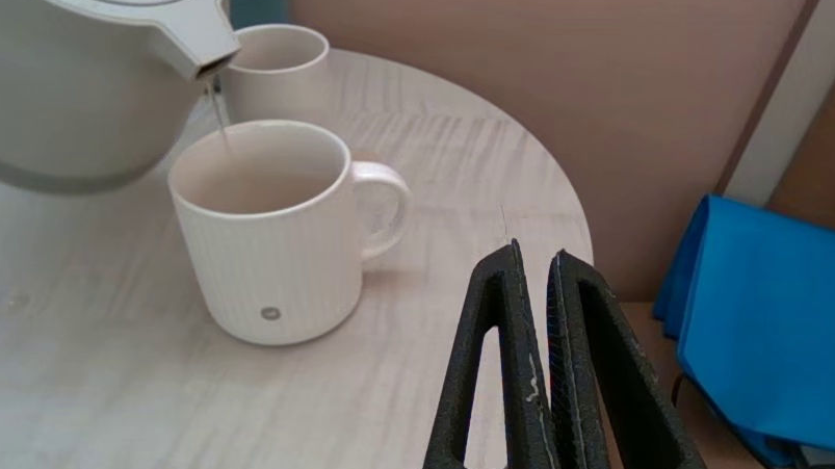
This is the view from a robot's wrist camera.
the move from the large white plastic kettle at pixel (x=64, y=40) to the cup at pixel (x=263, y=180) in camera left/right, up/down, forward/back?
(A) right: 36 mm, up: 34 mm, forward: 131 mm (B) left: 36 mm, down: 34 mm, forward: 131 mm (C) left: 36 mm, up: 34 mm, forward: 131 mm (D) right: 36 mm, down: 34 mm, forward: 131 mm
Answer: (D) right: 36 mm, down: 34 mm, forward: 131 mm
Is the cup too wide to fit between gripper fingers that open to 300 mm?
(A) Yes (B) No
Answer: (B) No
